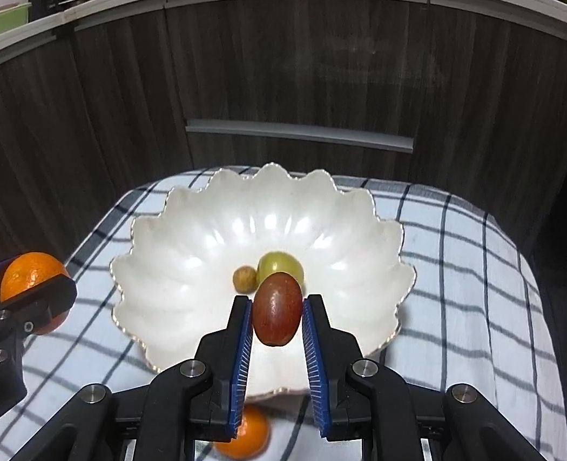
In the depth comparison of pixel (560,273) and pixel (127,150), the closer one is pixel (560,273).
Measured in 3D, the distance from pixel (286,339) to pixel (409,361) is 21.1 cm.
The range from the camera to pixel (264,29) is 61.6 cm.
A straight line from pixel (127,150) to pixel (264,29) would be 60.1 cm long.
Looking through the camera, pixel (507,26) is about 44.9 cm away.
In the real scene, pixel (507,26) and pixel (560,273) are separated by 56.1 cm, point to point.
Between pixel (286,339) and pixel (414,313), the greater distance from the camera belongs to pixel (414,313).
